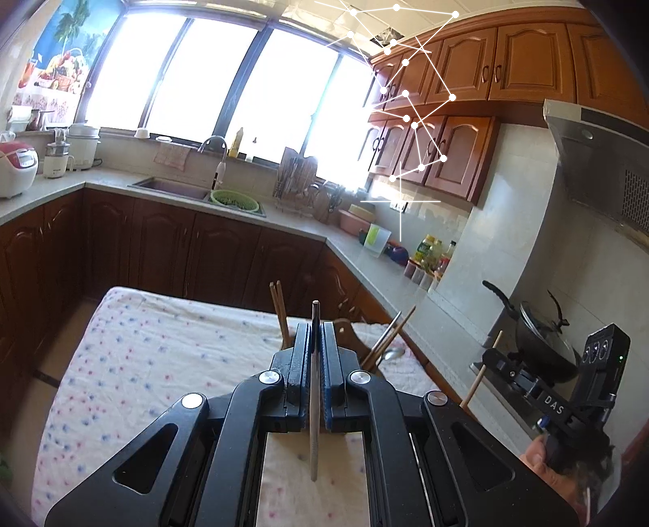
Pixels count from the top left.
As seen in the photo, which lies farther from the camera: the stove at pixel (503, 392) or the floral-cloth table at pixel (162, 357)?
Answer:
the stove
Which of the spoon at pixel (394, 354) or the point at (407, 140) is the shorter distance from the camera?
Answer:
the spoon at pixel (394, 354)
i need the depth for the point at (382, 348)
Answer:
348 millimetres
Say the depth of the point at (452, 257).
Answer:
957 millimetres
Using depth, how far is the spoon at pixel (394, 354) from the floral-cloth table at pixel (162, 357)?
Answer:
559 millimetres
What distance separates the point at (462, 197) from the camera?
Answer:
887 millimetres
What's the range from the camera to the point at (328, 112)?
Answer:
1767 millimetres
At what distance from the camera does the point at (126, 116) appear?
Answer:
1284 millimetres
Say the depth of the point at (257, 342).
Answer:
495 millimetres
